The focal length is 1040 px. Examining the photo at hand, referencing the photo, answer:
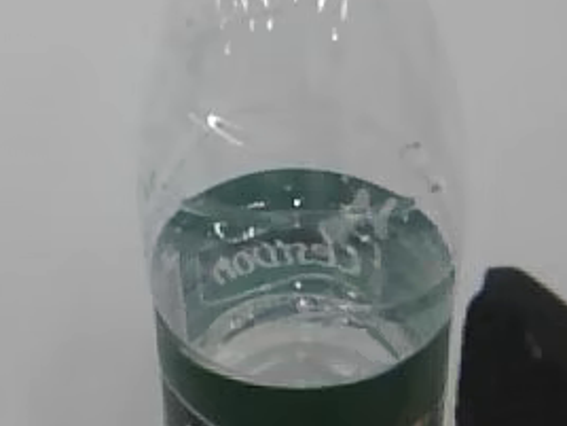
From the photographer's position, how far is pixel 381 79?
40.2 centimetres

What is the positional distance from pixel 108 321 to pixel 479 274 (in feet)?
0.36

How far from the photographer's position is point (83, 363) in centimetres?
29.4

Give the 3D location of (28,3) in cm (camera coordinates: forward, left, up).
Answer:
(44.5, 11.2, 9.2)

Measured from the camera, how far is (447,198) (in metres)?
0.35

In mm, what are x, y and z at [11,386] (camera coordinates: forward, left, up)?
(288, 75, -47)

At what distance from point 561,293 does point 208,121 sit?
0.14 metres

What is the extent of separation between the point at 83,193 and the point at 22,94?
0.07m

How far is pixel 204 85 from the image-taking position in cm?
39.8

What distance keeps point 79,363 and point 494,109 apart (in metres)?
0.18

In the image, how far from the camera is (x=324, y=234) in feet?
0.58

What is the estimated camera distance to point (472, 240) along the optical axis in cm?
33.4

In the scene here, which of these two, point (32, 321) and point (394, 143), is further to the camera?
point (394, 143)

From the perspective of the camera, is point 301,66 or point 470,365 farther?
point 301,66

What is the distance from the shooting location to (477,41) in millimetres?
423

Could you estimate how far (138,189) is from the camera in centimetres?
35.1

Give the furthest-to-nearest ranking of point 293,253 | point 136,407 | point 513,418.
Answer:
point 136,407, point 293,253, point 513,418

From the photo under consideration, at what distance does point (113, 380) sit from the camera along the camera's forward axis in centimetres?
29.0

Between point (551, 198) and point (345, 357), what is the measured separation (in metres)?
0.18

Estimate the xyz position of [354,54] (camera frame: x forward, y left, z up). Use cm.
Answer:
(41.5, -2.9, 6.3)

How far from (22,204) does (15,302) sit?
0.04 metres

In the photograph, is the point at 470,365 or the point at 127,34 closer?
the point at 470,365

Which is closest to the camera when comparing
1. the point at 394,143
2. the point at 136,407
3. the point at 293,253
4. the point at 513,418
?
the point at 513,418
